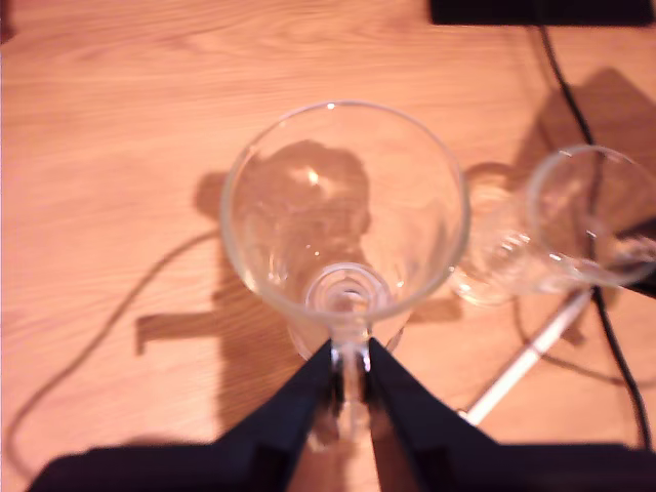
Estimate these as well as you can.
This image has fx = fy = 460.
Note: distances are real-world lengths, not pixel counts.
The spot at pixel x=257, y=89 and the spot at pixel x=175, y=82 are 5 cm apart.
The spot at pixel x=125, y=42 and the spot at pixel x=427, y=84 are 21 cm apart.
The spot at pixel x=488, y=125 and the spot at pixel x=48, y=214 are 29 cm apart.
